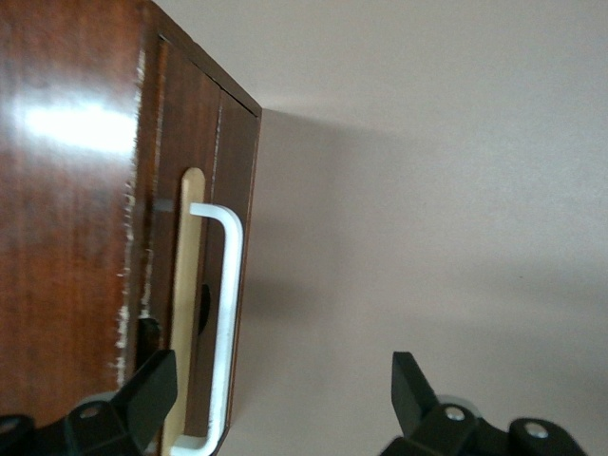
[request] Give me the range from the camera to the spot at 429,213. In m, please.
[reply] It's about 0.351 meters away.
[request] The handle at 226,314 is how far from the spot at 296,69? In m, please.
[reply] Around 0.248 meters, point to point.
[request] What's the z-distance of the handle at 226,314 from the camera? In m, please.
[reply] The handle at 226,314 sits about 0.224 meters away.
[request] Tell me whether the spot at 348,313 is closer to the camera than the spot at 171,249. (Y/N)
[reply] N.
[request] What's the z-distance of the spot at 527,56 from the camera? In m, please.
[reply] The camera is 0.327 meters from the spot at 527,56.
